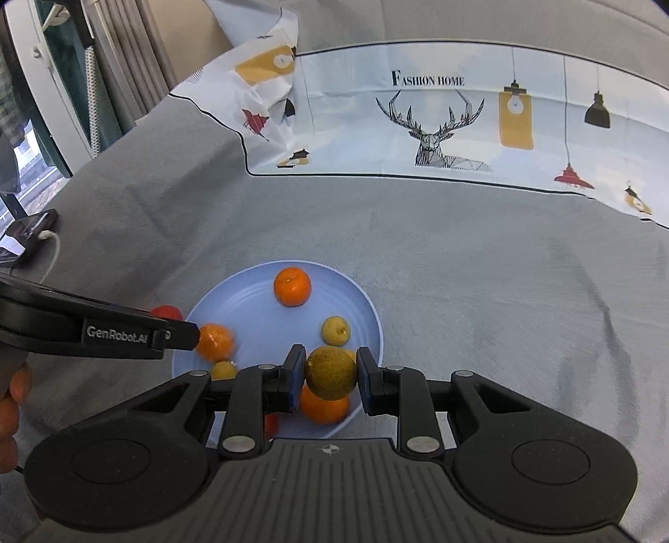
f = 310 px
- Give me the range from the camera to the point at (499, 140). Report lengths in millimeters.
- 444 mm
- How far is the yellow-green round fruit at (331, 373) from where the picture was taken? Report lengths in millimeters.
- 122 mm
- Could you estimate how far the white printed sheet at (418, 116) is from the camera? Report lengths in millimeters.
- 489 mm
